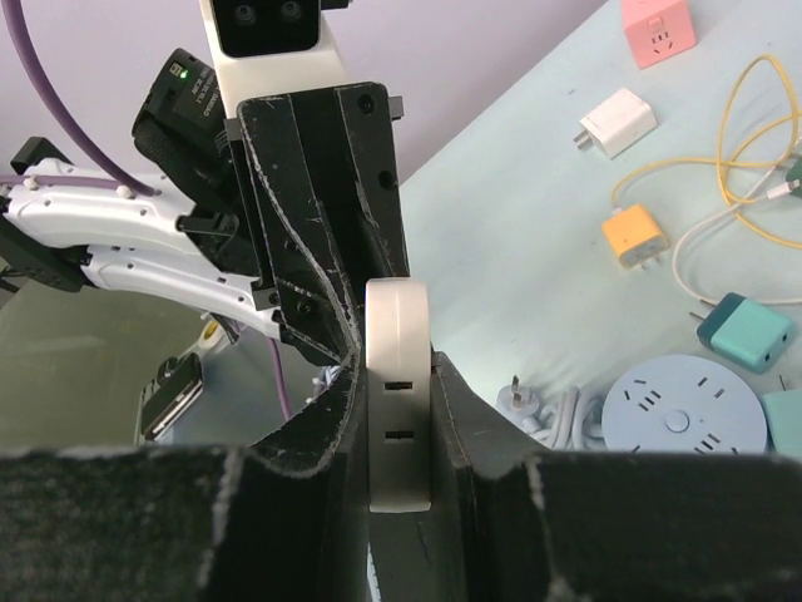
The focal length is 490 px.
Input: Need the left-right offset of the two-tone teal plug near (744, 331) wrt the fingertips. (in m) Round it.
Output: 0.24 to the right
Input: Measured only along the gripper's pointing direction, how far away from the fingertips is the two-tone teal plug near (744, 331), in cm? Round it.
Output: 12
